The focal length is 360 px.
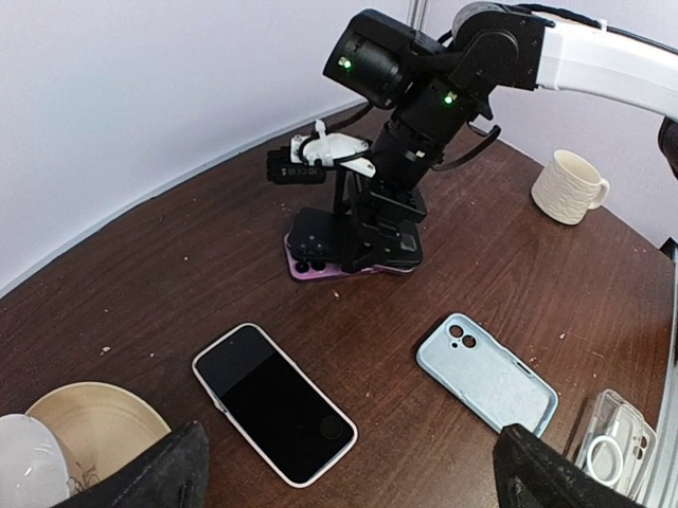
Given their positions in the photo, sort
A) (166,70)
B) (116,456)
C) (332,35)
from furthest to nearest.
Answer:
1. (332,35)
2. (166,70)
3. (116,456)

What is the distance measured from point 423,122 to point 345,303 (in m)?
0.196

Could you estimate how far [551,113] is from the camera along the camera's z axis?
600mm

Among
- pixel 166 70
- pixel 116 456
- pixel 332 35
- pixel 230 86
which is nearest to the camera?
pixel 116 456

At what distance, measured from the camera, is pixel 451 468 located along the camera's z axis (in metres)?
0.270

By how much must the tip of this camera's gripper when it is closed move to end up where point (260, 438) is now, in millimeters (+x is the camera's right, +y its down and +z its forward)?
(-73, 89, 170)

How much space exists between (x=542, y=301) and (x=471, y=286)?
3.92 inches

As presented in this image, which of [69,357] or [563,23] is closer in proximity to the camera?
[563,23]

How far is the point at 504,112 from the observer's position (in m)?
0.674

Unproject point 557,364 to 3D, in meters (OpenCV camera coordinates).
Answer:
(0.235, 0.112, 0.344)

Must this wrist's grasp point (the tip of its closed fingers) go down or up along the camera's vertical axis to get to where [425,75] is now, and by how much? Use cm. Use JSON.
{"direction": "up", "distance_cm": 20.2}

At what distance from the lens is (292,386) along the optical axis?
0.295 meters

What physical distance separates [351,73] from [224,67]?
29.6 cm

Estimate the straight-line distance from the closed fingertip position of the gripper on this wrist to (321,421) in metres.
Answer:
0.203

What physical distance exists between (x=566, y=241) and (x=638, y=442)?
311 mm

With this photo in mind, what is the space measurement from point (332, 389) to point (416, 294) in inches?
5.66

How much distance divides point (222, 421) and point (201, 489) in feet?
0.703

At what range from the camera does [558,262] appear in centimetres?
44.6

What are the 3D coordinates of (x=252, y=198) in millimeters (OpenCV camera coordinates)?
(-127, -89, 459)

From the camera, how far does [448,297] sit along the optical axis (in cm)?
38.8

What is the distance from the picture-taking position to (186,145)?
47.2 centimetres

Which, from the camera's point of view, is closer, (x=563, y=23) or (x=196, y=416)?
(x=563, y=23)

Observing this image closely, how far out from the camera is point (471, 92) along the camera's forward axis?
0.758 ft

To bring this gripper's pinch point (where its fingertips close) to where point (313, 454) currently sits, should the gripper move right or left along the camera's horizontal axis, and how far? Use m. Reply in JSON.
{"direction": "left", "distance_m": 0.030}

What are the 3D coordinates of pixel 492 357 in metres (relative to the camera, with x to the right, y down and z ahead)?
(0.149, 0.096, 0.343)

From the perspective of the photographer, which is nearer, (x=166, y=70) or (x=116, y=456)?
(x=116, y=456)

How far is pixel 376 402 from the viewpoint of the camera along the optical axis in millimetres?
305
